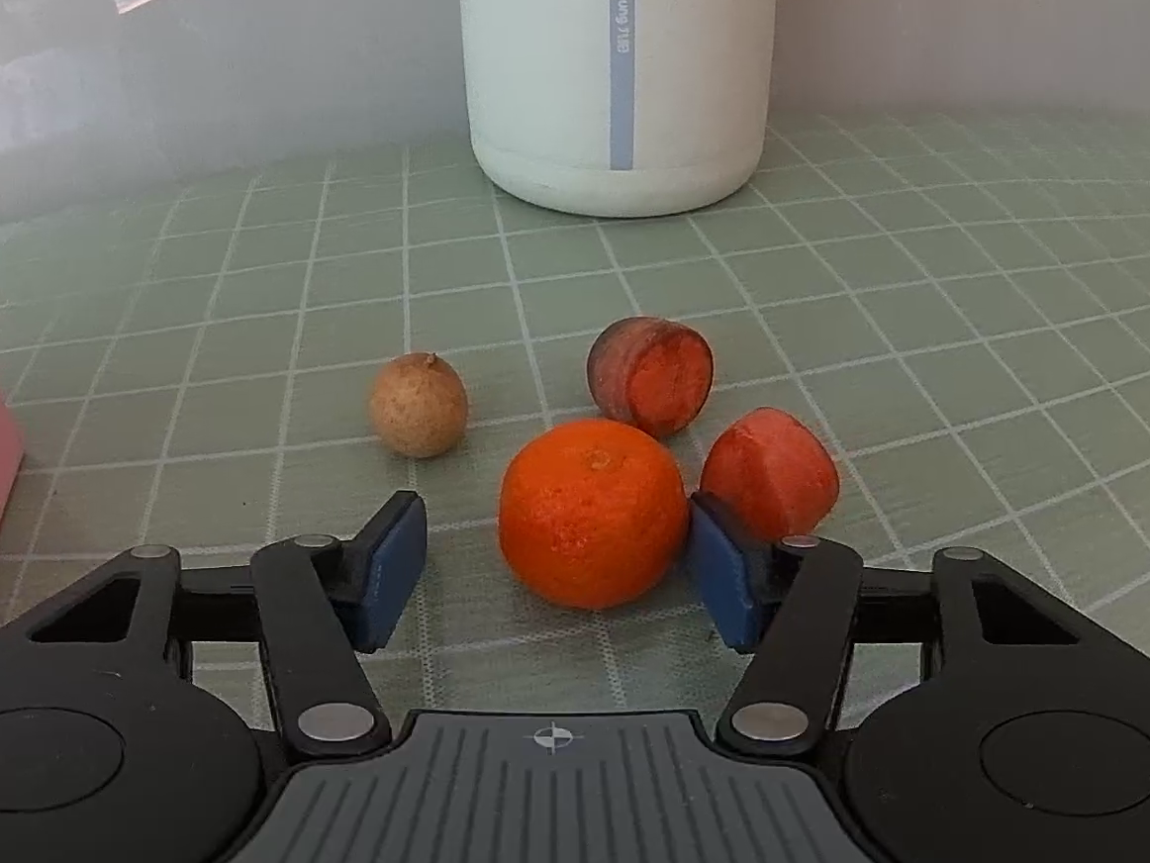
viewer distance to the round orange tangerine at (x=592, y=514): 13.0 cm.
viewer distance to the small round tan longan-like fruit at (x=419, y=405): 17.7 cm.
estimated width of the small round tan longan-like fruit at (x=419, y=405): 2.6 cm.
